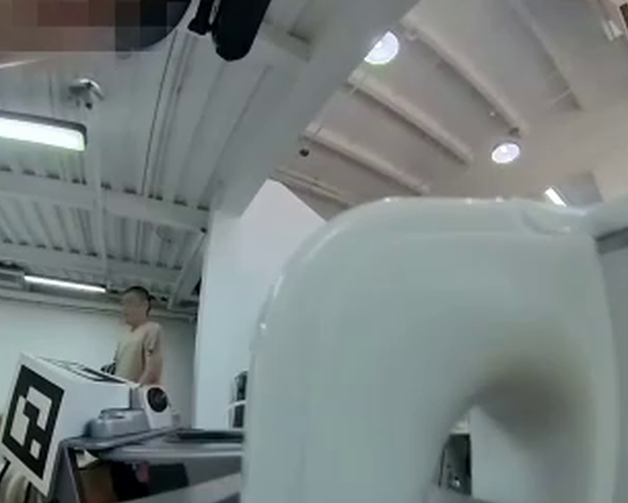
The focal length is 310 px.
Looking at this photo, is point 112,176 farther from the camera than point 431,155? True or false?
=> false
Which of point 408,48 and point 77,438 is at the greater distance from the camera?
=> point 408,48
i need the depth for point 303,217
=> 3.97m
